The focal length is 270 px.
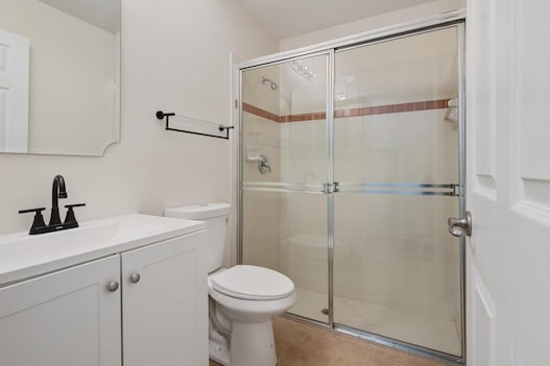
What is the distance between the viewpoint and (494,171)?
1.72 feet

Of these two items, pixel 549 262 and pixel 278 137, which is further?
pixel 278 137

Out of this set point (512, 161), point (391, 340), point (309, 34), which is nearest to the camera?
point (512, 161)

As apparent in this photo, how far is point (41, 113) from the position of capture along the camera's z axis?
102 centimetres

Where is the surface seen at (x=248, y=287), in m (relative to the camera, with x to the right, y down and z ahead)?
(-0.14, 0.56, 1.46)

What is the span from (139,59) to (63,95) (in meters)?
0.46

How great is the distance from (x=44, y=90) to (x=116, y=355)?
98 centimetres

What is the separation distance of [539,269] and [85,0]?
5.49 ft

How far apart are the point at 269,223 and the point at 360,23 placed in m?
1.95

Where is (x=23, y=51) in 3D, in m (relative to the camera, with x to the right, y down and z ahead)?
(-0.91, -0.48, 0.97)

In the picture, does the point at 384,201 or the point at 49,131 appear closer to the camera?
the point at 49,131

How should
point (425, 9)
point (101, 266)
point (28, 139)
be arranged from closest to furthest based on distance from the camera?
point (101, 266), point (28, 139), point (425, 9)

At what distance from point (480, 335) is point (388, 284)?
149cm

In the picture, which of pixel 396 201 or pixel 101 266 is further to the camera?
pixel 396 201

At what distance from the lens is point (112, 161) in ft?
4.20

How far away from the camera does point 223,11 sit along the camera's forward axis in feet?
6.53

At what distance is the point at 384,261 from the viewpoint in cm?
205

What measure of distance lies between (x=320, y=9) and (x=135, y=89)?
1687 mm

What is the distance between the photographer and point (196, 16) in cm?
177

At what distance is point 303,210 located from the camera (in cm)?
217

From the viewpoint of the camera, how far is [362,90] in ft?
6.50

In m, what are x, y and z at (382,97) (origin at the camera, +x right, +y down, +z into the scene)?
(0.78, -0.62, 1.95)

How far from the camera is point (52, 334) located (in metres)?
0.70
